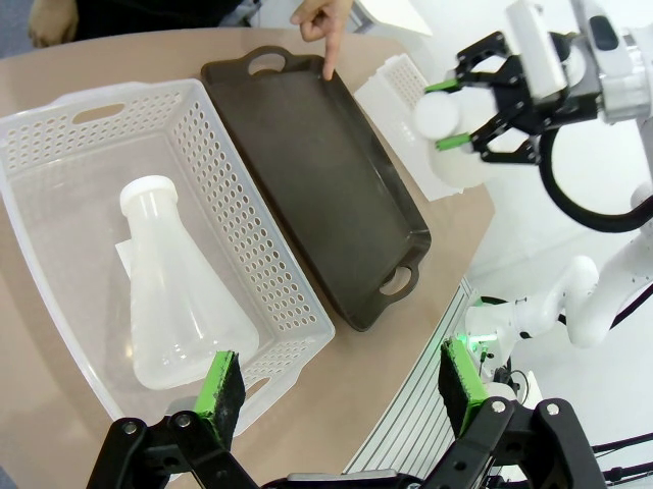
Q: Figure out the depth difference between point column 241, row 82 and the closer point column 207, row 314
Round it. Don't use digits.
A: nineteen centimetres
Q: Point column 107, row 238 — depth? Round it. Don't use digits.
A: twenty-nine centimetres
Q: how much further is point column 296, row 210 than point column 546, row 58 from the cam
Round it. Don't use digits.
A: twenty-seven centimetres
Q: Point column 280, row 241: more than 20 centimetres from the lens or not?
A: yes
Q: Please tell me the depth of point column 63, row 106 as seen from the camera. Round it. Don't use digits.
A: twenty-two centimetres
Q: What distance separates point column 63, row 106 from point column 107, row 238? Round it. Don't use digits.
A: thirteen centimetres
